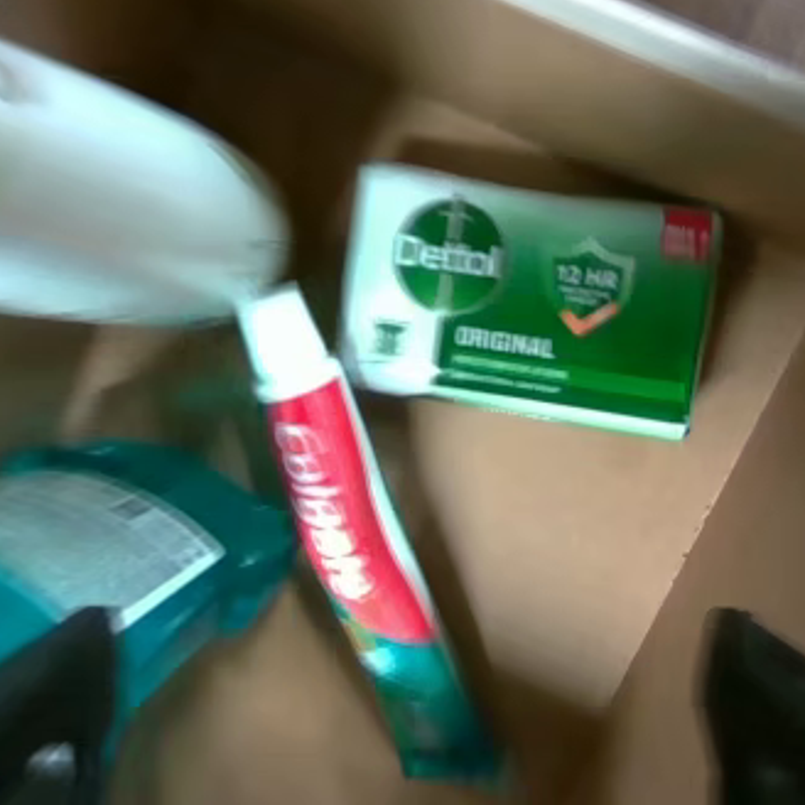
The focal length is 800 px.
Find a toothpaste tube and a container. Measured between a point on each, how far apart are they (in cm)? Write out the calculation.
Toothpaste tube: at (347, 519), depth ≈ 19.3 cm
Container: at (602, 92), depth ≈ 14.0 cm
Difference across the image ≈ 9.9 cm
Depth difference = 19.3 − 14.0 = 5.3 cm
Distance = √(difference across the image² + depth difference²) = √(9.9² + 5.3²) = 11.2 cm
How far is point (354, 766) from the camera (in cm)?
23.3
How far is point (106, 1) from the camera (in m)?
0.172
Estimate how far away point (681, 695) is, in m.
0.181
